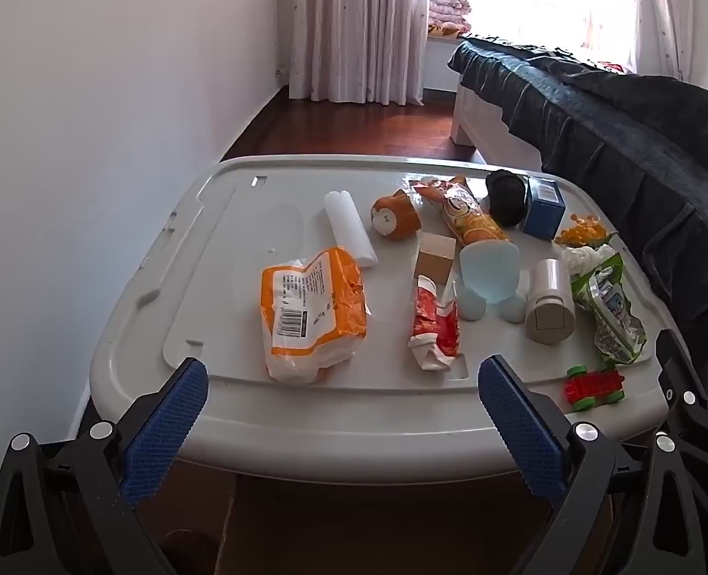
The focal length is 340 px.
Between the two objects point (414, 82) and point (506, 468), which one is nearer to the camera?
point (506, 468)

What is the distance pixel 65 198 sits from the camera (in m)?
0.395

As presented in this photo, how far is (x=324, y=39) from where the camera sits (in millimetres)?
1503

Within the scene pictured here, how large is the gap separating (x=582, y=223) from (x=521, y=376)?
9.43 inches

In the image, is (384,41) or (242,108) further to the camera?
(384,41)

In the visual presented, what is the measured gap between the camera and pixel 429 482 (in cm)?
20.8

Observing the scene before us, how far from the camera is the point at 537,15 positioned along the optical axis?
59.95 inches

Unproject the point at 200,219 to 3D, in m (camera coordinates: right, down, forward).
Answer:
(-0.194, -0.085, 0.389)

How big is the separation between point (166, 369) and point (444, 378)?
0.230m

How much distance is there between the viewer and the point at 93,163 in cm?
45.2

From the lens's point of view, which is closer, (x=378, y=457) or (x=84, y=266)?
(x=378, y=457)

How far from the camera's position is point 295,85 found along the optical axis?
5.609ft

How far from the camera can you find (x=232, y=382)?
24.5 centimetres

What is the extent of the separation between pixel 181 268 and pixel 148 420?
0.982ft

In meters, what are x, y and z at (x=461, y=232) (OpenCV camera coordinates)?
(0.119, -0.060, 0.356)

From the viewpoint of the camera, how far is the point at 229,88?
40.41 inches

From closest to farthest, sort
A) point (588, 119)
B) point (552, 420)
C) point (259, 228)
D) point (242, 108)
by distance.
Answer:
1. point (552, 420)
2. point (259, 228)
3. point (588, 119)
4. point (242, 108)

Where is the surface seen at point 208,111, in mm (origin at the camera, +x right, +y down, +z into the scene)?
(-470, -567, 908)

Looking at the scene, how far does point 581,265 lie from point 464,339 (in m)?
0.184

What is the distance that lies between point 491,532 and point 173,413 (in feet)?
1.770

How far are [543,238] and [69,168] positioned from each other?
746 mm

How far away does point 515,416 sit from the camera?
0.081 metres

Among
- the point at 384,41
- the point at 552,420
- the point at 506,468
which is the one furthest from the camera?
the point at 384,41
